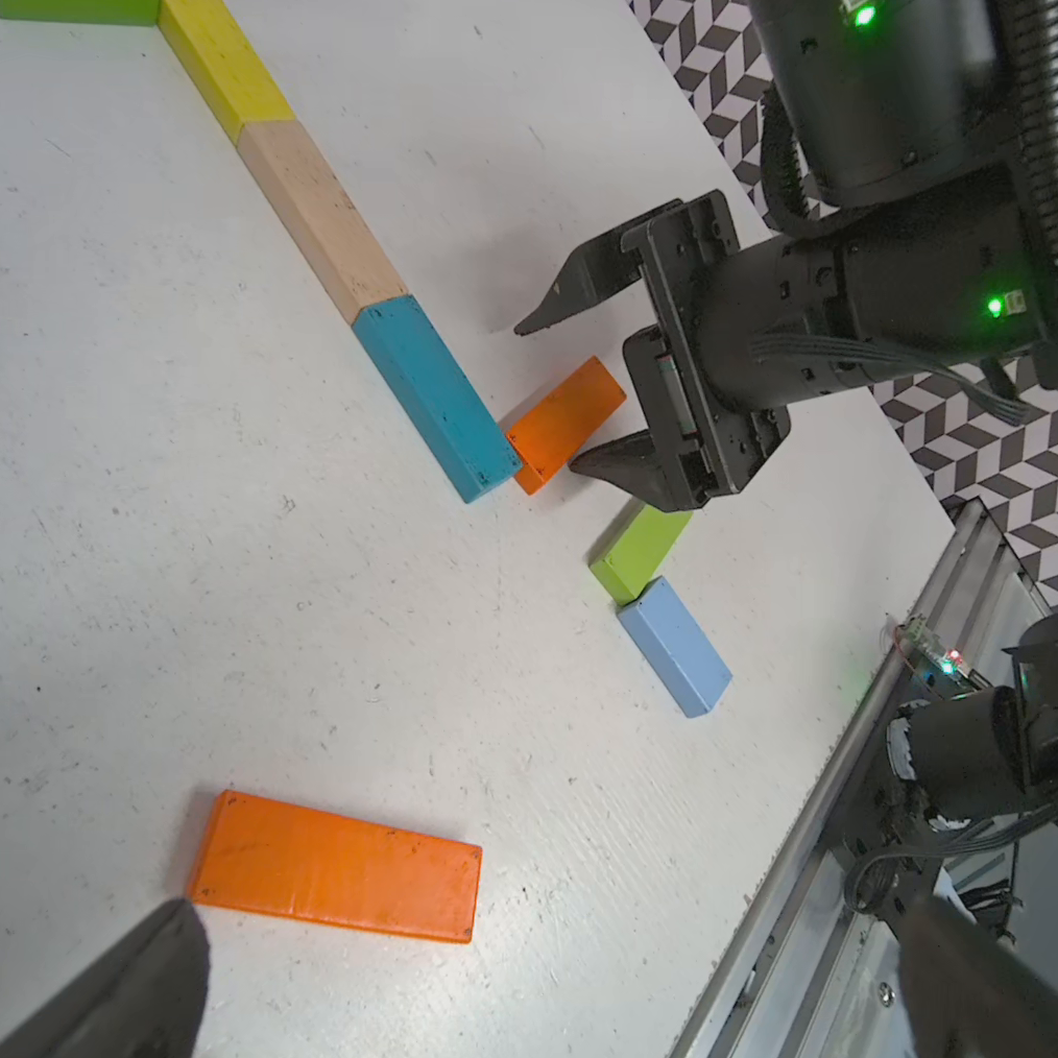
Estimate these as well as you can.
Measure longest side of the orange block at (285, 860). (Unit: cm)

9.0 cm.

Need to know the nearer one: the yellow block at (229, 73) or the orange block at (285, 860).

The orange block.

